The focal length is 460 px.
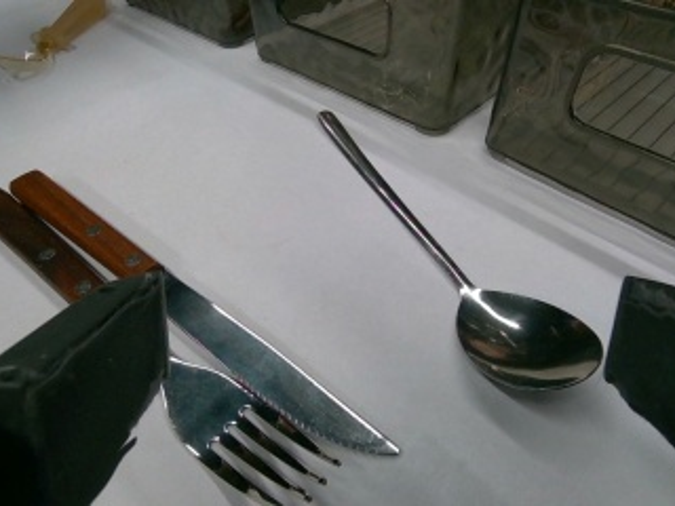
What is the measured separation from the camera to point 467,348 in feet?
0.484

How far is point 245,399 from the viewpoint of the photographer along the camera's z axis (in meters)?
0.142

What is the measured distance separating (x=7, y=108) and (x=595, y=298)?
0.331m

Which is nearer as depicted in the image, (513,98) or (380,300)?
(380,300)

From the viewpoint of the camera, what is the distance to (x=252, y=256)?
185 mm

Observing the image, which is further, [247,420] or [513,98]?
[513,98]

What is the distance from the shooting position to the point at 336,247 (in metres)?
0.186

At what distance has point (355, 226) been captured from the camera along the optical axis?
0.634 feet

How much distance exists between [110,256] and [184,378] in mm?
60

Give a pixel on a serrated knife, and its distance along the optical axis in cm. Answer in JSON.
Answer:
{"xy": [262, 370], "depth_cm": 14.9}

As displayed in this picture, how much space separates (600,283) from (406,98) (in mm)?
126

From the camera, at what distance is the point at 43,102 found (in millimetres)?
281

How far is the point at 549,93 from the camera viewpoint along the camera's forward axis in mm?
182

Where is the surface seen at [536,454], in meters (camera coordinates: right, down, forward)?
(0.056, 0.057, 0.128)

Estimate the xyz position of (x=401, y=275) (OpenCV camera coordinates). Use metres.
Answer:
(0.024, 0.008, 0.174)

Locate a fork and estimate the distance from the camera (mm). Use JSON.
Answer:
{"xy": [230, 429], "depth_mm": 136}

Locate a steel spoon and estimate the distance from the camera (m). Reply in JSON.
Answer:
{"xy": [526, 338], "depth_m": 0.143}

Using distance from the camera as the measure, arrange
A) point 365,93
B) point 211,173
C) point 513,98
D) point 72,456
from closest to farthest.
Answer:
point 72,456
point 513,98
point 211,173
point 365,93

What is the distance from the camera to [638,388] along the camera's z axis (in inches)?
3.01

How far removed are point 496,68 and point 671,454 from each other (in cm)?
19.0
